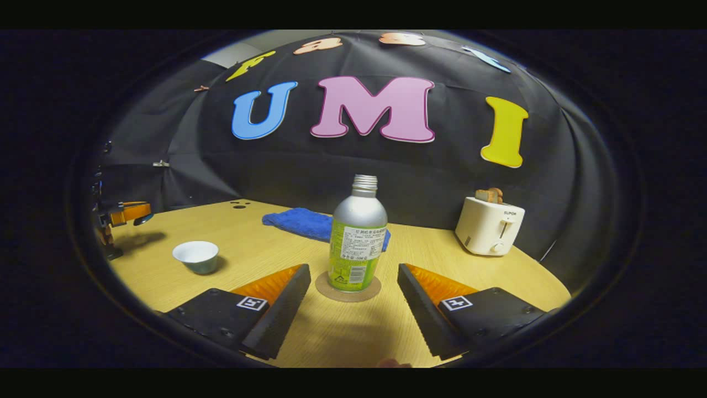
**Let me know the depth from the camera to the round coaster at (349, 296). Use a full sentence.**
The round coaster at (349, 296) has a depth from the camera of 20.2cm.

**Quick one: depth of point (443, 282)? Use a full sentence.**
From the viewpoint of this photo, point (443, 282) is 9.9cm away.

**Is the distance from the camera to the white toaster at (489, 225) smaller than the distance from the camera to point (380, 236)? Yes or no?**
no

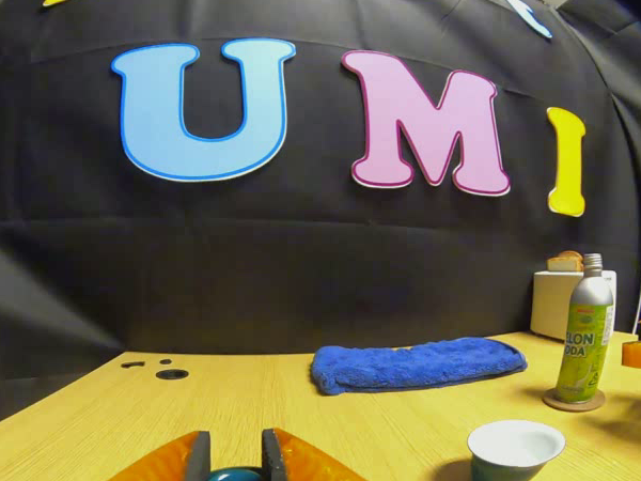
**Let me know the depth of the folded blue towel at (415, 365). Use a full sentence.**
The folded blue towel at (415, 365) has a depth from the camera of 51.4cm.

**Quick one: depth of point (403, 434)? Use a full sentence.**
From the viewpoint of this photo, point (403, 434) is 31.6cm away.

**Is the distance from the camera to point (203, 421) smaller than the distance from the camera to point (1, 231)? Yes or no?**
yes

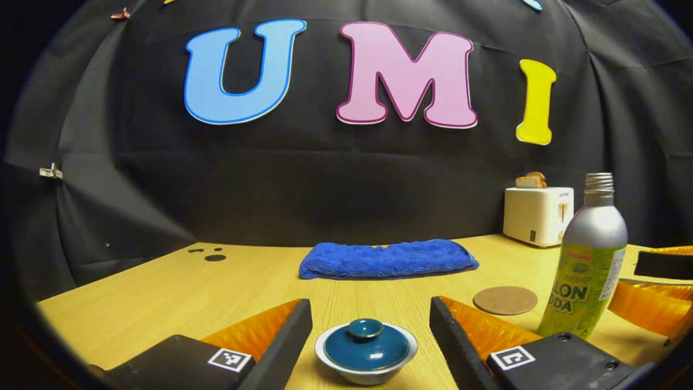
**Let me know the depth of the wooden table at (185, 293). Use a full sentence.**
The wooden table at (185, 293) has a depth from the camera of 33.2cm.

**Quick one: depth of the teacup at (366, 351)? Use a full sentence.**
From the viewpoint of this photo, the teacup at (366, 351) is 14.7cm away.

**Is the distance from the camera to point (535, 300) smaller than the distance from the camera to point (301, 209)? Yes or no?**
yes

